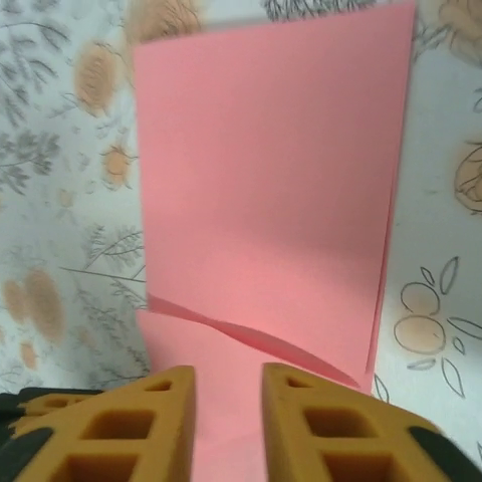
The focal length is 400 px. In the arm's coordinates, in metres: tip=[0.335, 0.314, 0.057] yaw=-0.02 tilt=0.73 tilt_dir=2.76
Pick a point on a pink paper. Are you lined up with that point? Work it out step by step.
Pink paper: at (229, 436)
Where the gripper would land, going straight down: (315, 324)
Offset right in the image ≈ -0.035 m
Offset up in the image ≈ -0.060 m
Image right, in the arm's axes = (cos(yaw), sin(yaw)) = (cos(-0.02), sin(-0.02)) = (1.000, -0.020)
Image up, in the arm's axes = (-sin(yaw), cos(yaw)) = (0.020, 1.000)
Move = offset right × image right + offset up × image up = -0.035 × (1.000, -0.020) + (-0.060) × (0.020, 1.000) = (-0.036, -0.059) m
Target = tip + move = (0.335, 0.314) + (-0.036, -0.059) = (0.299, 0.255) m
Distance to move = √((-0.036)² + (-0.059)²) = 0.069 m
Lined up (within 0.02 m)? 0.069 ≥ 0.02, so no
